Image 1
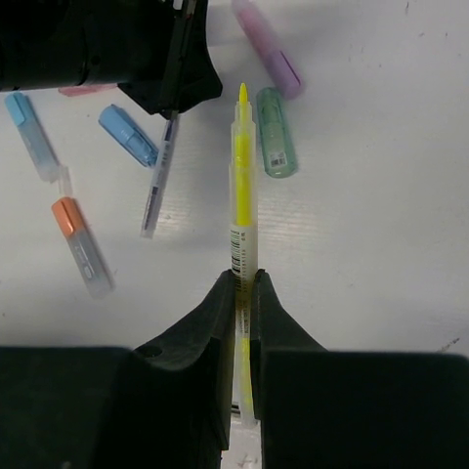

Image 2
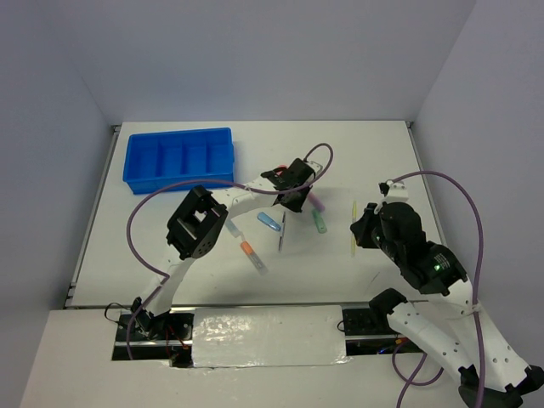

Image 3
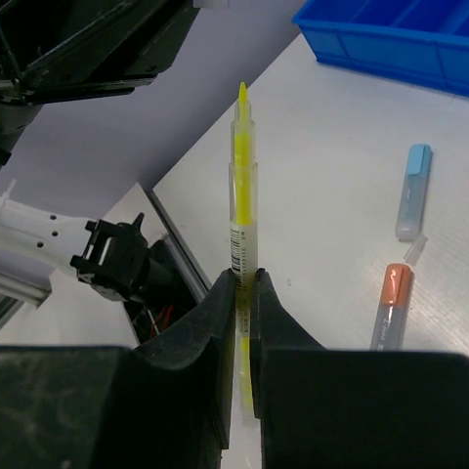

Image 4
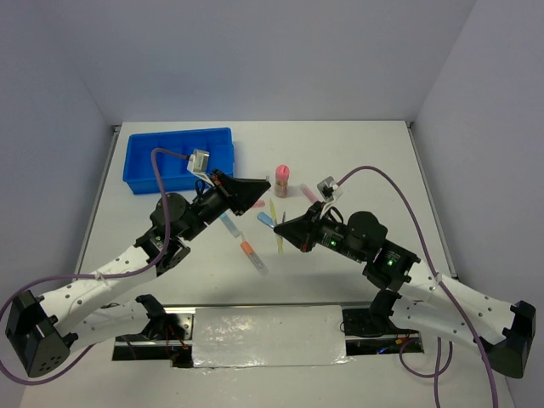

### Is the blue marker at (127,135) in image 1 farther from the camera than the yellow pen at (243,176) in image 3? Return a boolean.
True

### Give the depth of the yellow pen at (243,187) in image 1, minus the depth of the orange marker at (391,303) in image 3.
-233 millimeters.

